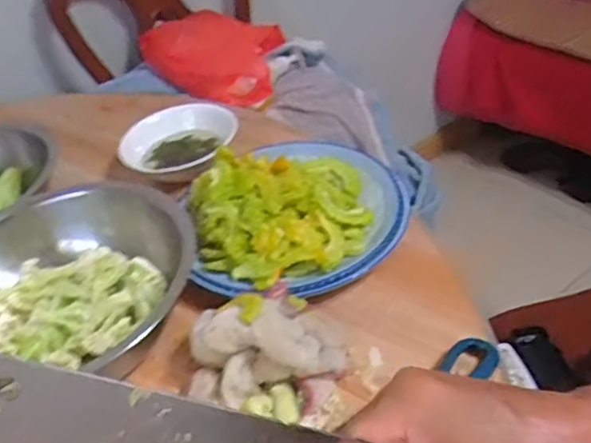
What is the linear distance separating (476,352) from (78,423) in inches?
14.27

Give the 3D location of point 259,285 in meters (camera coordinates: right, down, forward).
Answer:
(-0.033, 0.059, 0.580)

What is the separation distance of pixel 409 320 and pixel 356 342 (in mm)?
54

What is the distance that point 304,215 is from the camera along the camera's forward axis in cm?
62.7

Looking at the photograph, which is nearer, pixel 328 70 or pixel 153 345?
pixel 153 345

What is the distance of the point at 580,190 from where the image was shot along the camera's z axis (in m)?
1.673

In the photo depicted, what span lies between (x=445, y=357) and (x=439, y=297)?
0.076 m

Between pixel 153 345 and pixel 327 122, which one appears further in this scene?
pixel 327 122

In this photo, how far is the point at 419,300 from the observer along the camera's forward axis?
58.9 cm

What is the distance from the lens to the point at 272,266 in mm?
584

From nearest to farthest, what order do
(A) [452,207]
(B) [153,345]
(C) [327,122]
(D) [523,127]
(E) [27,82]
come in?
(B) [153,345] < (C) [327,122] < (E) [27,82] < (D) [523,127] < (A) [452,207]

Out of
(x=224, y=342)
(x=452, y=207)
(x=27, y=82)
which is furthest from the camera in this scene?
(x=452, y=207)

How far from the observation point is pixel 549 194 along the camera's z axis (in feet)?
5.465

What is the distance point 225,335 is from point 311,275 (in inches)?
4.95

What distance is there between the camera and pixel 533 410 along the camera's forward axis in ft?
0.878

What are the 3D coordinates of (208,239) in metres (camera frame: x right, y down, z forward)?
(-0.086, 0.018, 0.623)

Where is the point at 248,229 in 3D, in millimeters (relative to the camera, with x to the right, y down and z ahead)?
(-44, 8, 591)

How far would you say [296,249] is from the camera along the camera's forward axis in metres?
0.596

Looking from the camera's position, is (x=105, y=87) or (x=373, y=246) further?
(x=105, y=87)

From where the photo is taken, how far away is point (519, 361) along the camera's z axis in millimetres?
842

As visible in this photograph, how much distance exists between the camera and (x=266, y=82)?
3.595 ft

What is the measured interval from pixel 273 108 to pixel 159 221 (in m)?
0.551

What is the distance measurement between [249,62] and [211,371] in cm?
76.1
